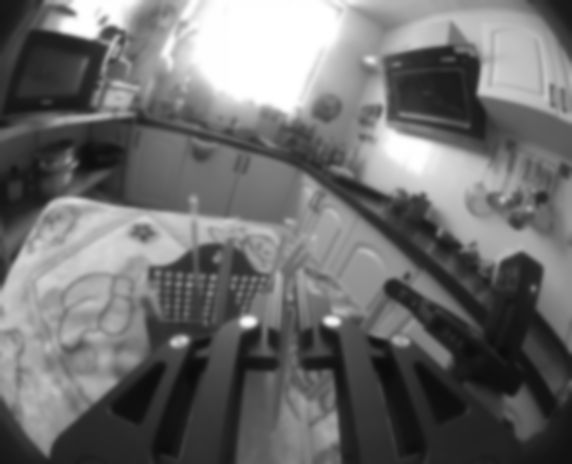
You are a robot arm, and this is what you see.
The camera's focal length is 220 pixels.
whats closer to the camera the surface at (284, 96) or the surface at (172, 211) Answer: the surface at (172, 211)
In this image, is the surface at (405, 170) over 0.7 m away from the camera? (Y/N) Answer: Y
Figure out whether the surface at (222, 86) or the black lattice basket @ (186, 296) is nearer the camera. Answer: the black lattice basket @ (186, 296)
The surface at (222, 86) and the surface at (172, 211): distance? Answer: 1.24 m
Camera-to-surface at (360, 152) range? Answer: 1.85 m
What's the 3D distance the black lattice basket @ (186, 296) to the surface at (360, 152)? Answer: 1.95 m
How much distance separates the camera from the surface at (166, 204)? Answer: 1.47 m
